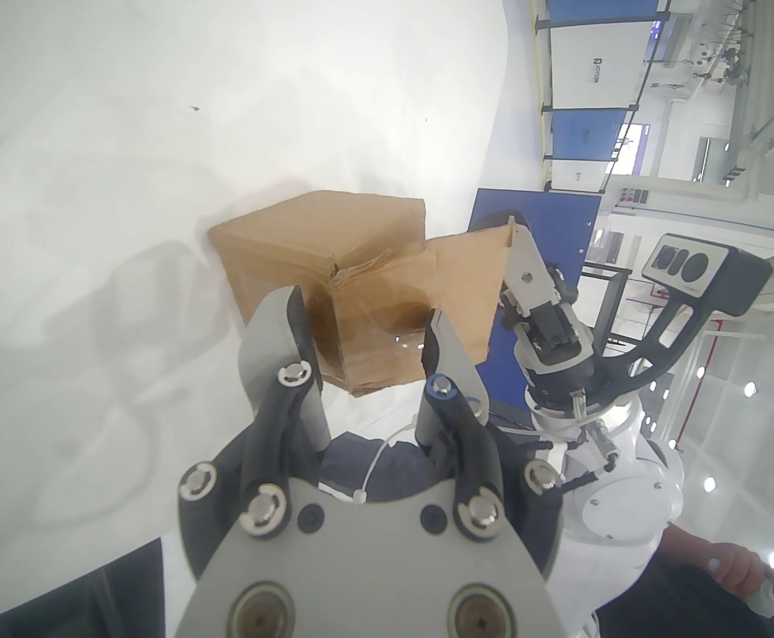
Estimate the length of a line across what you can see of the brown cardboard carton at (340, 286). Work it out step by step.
True span ≈ 14.6 cm
Edge pixels: (222, 260), (492, 321)
Apparent span = √((492 − 222)² + (321 − 260)²) = 277 px
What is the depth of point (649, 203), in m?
4.20
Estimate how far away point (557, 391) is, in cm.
20.8
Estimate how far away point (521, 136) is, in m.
3.34
